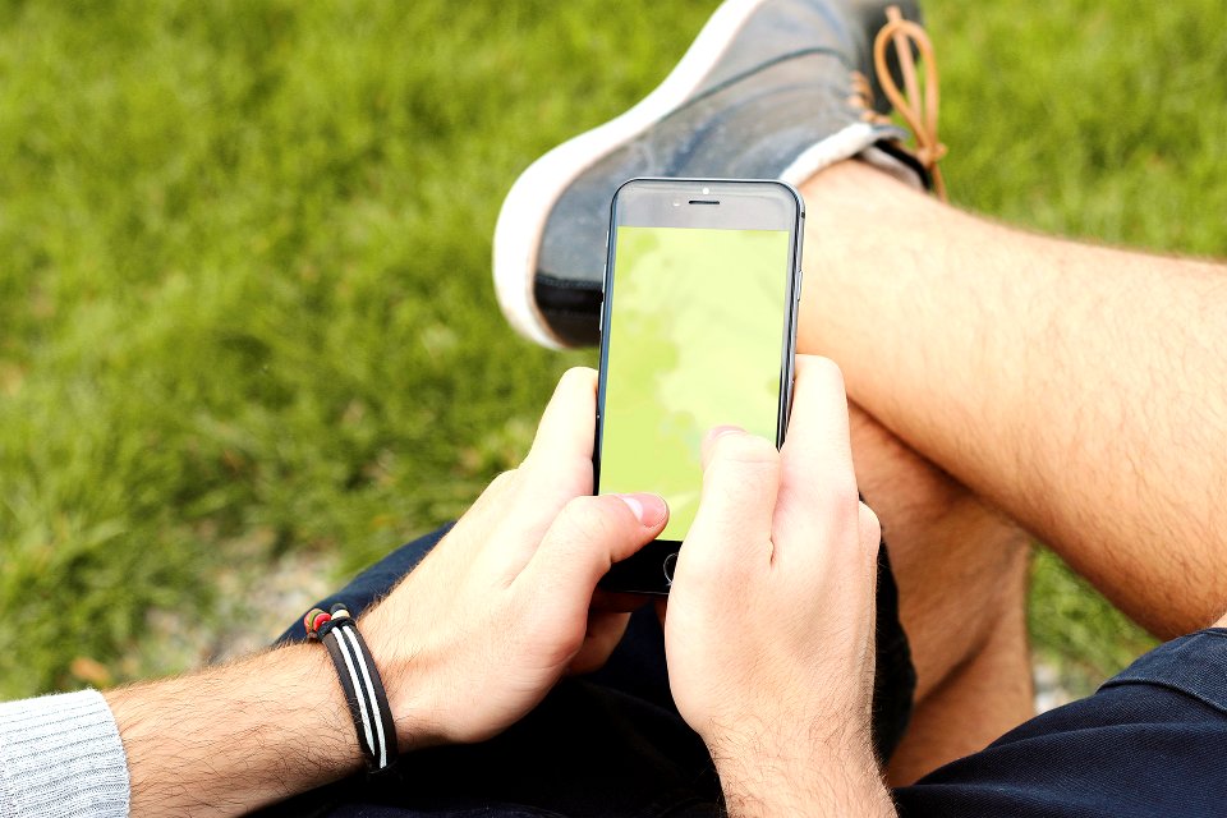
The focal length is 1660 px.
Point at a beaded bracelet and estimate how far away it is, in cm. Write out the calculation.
Pixel: (357, 684)
Edges: (329, 611), (390, 766)
Apparent size = √((390 - 329)² + (766 - 611)²) = 167 px
Physical size ≈ 5.2 cm
Depth = focal length · physical size / apparent size = 1660 · 5.2 / 167 = 51.7 cm
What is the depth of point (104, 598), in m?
0.771
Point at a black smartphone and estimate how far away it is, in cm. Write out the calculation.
Pixel: (693, 340)
Edges: (635, 589), (727, 179)
Apparent size = √((727 - 635)² + (589 - 179)²) = 420 px
Physical size ≈ 14.1 cm
Depth = focal length · physical size / apparent size = 1660 · 14.1 / 420 = 55.7 cm
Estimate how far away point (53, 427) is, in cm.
81.6
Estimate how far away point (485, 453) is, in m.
0.815
